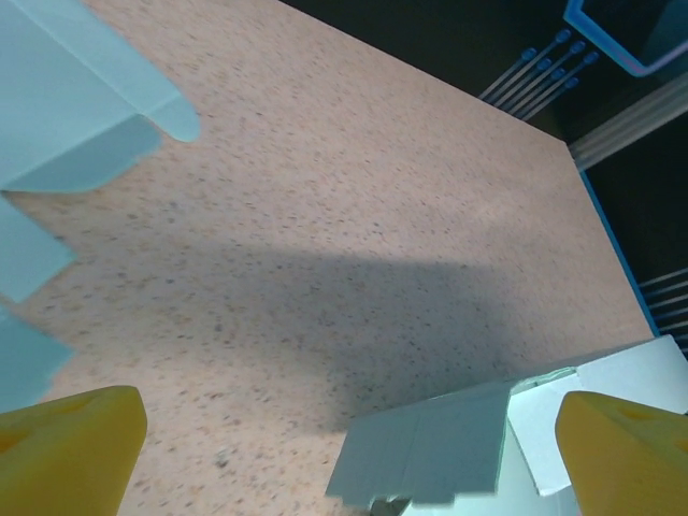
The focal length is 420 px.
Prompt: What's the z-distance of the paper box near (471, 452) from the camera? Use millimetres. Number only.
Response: 145

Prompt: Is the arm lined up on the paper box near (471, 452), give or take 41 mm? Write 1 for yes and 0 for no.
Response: 0

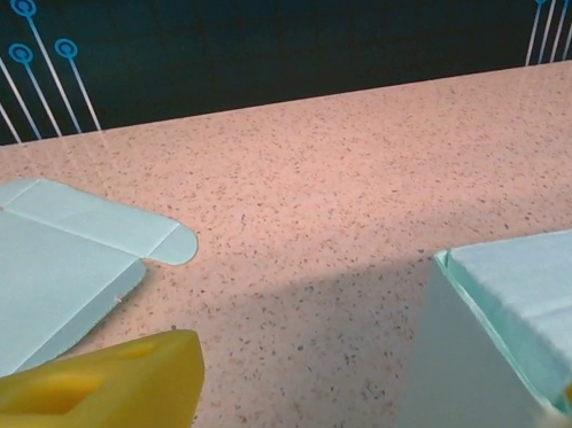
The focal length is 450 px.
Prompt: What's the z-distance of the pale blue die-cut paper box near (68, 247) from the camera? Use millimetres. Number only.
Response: 323

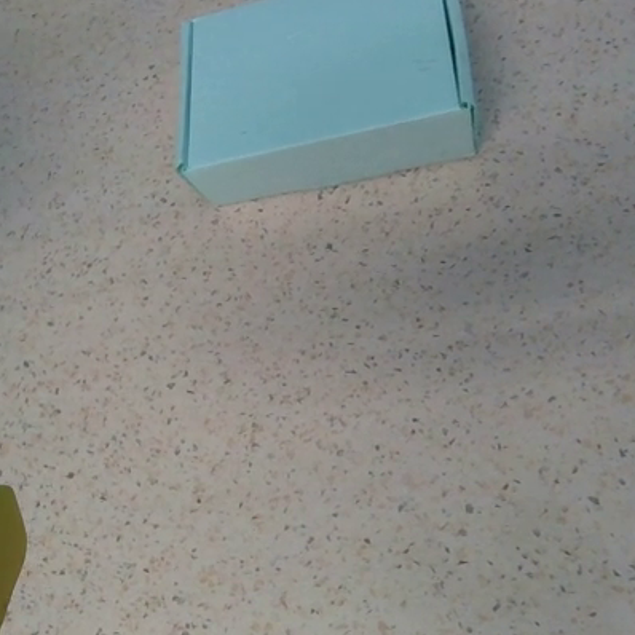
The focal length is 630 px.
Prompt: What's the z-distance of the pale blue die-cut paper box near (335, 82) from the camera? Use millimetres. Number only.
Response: 313

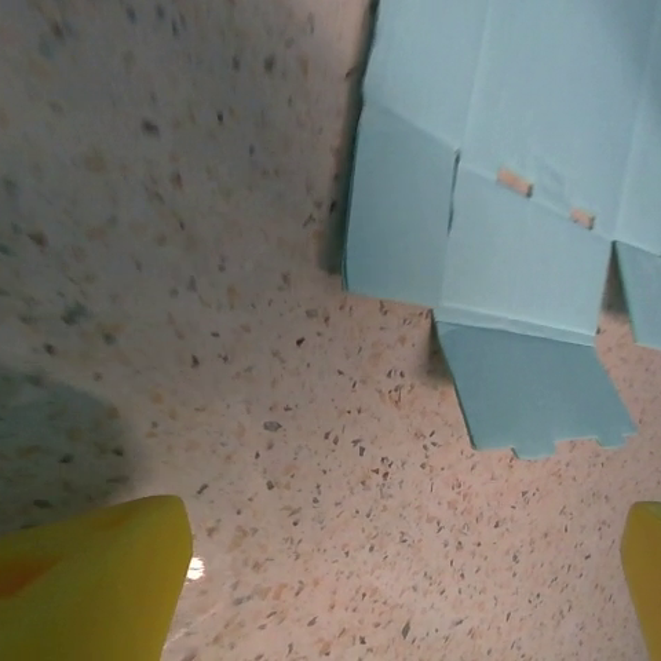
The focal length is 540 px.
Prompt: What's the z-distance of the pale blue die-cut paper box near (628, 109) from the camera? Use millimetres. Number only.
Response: 216

